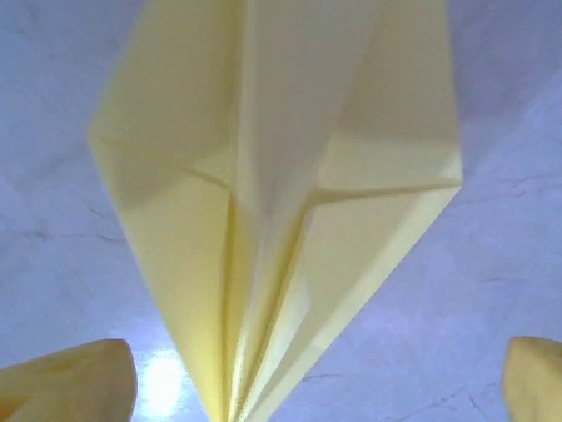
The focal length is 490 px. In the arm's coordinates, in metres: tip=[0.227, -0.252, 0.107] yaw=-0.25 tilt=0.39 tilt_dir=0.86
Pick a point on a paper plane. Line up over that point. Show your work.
Paper plane: pixel (283, 190)
Where the gripper would land: (275, 258)
Offset right in the image ≈ 0.004 m
Offset up in the image ≈ 0.023 m
Image right, in the arm's axes = (cos(yaw), sin(yaw)) = (cos(-0.25), sin(-0.25)) = (0.969, -0.247)
Image up, in the arm's axes = (-sin(yaw), cos(yaw)) = (0.247, 0.969)
Move = offset right × image right + offset up × image up = 0.004 × (0.969, -0.247) + 0.023 × (0.247, 0.969) = (0.010, 0.021) m
Goal = tip + move = (0.227, -0.252) + (0.010, 0.021) = (0.237, -0.231) m
Length of the move = √(0.010² + 0.021²) = 0.023 m
Lined up already (within 0.02 m)? 0.023 ≥ 0.02, so no
